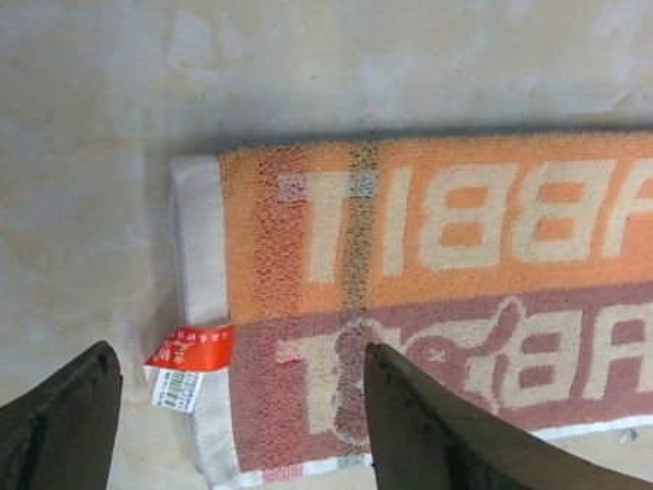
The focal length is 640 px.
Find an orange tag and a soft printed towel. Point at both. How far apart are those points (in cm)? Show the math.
Orange tag: at (192, 351), depth ≈ 21.2 cm
Soft printed towel: at (599, 272), depth ≈ 25.9 cm
Difference in the image plane ≈ 16.6 cm
Depth difference = 25.9 - 21.2 = 4.7 cm
Total distance = sqrt(difference in the image plane^2 + depth difference^2) = sqrt(16.6^2 + 4.7^2) = 17.3 cm
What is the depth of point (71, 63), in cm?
19.5
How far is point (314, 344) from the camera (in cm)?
23.3
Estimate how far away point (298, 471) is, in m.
0.25
